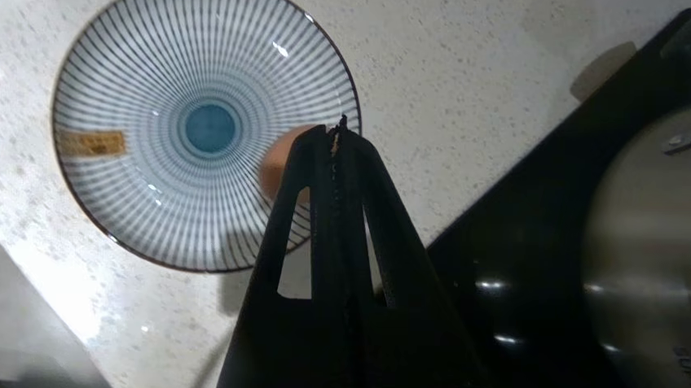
**Question:** What is the direct line distance between the spot at (607, 275) and the spot at (544, 15) in cm? Use a full sentence.
**Answer:** As the crow flies, the spot at (607, 275) to the spot at (544, 15) is 19.9 centimetres.

**Question:** Estimate the distance that separates the spot at (575, 202) and the spot at (524, 98). Use cm. Reply in plain English.
**Answer:** Straight-line distance, the spot at (575, 202) to the spot at (524, 98): 8.1 centimetres.

**Question:** Which has the lower depth value, the spot at (607, 275) or the spot at (575, 202)? Use a full sentence.
**Answer:** Looking at the spot at (607, 275) and the spot at (575, 202), the camera sits closer to the spot at (607, 275).

**Question:** What's the camera depth reading for the spot at (484, 65) in cm? Use a full sentence.
**Answer:** The z-distance from the camera to the spot at (484, 65) is 39.0 centimetres.

**Question:** does the spot at (602, 137) exceed 20 centimetres in distance from the camera
(yes/no)
**Answer:** Yes

**Question:** If you stretched a string from the spot at (602, 137) straight to the spot at (565, 58), how long would it be in cm? Use a full sentence.
**Answer:** distance from the spot at (602, 137) to the spot at (565, 58) is roughly 6.5 centimetres

**Question:** distance from camera to the spot at (544, 15) in cm? Use a full sentence.
**Answer:** The image puts the spot at (544, 15) at a depth of 40.9 centimetres.

